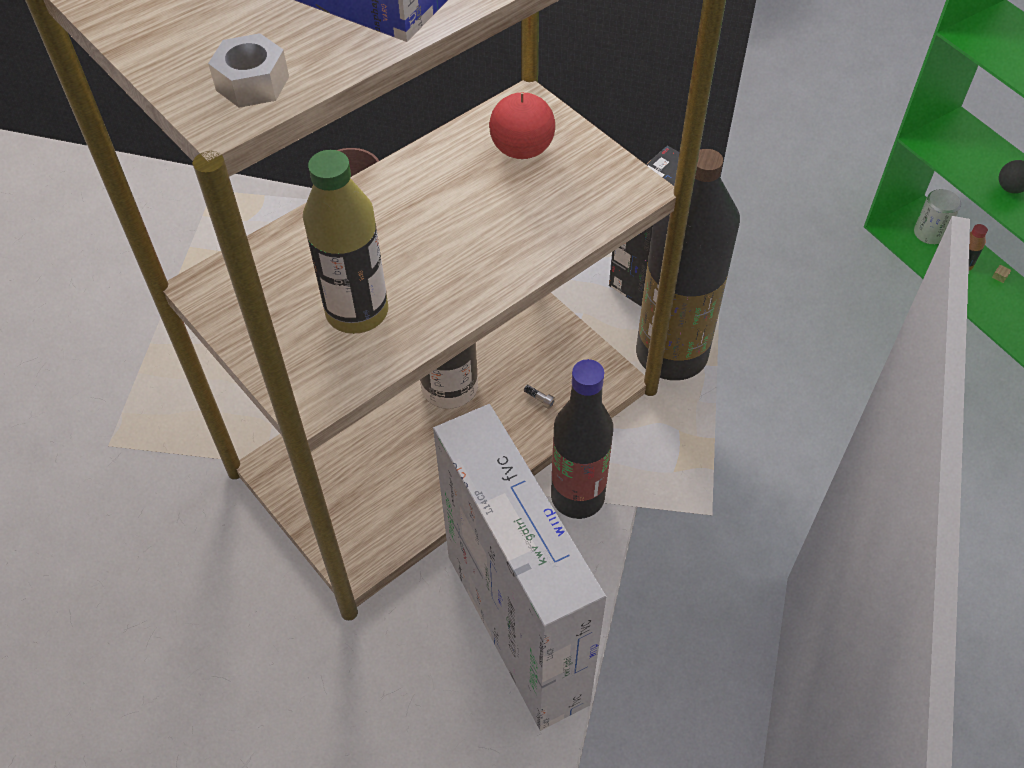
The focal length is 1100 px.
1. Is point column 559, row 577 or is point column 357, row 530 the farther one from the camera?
Point column 357, row 530
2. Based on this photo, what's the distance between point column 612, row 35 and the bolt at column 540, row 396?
Approx. 58.7 cm
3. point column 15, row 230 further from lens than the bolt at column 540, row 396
Yes
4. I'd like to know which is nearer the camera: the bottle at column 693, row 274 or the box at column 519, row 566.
The box
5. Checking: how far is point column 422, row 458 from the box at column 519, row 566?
Approx. 35.9 cm
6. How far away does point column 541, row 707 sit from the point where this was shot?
Approx. 100.9 cm
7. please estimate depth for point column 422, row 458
Approx. 122.3 cm
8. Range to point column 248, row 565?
Approx. 116.9 cm
